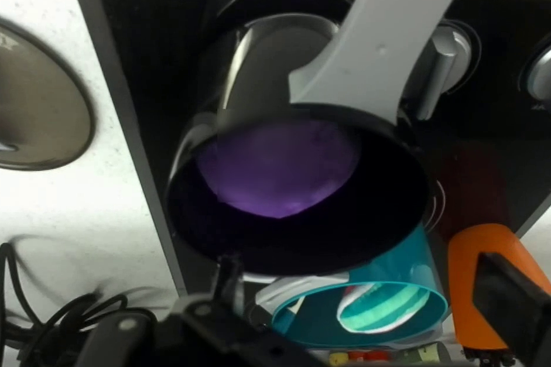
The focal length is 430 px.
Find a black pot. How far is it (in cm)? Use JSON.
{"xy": [325, 240], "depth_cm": 23.2}
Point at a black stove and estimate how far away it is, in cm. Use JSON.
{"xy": [507, 141], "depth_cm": 26.7}
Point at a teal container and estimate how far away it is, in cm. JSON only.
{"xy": [403, 267], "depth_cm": 24.4}
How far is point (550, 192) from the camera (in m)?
0.31
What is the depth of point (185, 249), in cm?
36.5
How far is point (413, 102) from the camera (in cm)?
22.3
